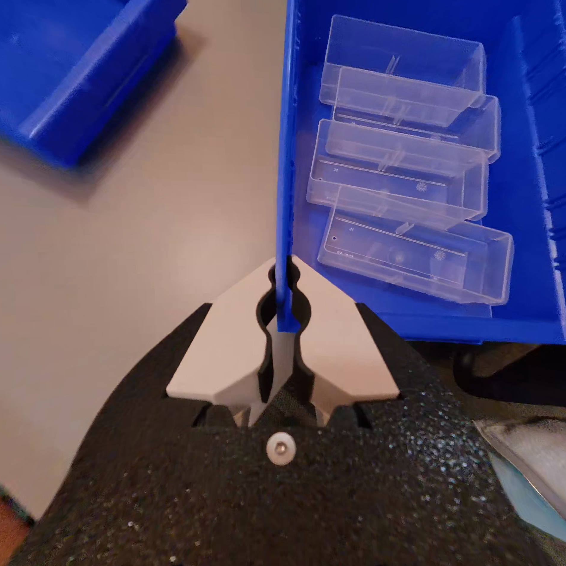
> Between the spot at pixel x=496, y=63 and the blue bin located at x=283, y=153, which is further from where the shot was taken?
The spot at pixel x=496, y=63.
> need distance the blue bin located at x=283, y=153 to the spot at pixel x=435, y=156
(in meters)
0.161 meters.
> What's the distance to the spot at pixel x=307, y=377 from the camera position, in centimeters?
7.0 centimeters.
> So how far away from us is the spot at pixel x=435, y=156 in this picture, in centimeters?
20.9 centimeters.
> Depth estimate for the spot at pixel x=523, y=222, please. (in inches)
7.6 inches.
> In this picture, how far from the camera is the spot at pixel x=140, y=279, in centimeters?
20.8 centimeters.
